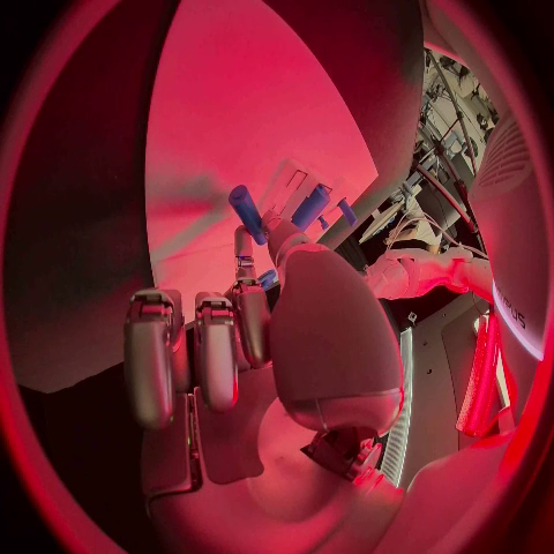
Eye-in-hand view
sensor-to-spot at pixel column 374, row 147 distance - 181 mm
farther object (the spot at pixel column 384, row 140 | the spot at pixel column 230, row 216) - the spot at pixel column 384, row 140
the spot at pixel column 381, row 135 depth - 165 mm
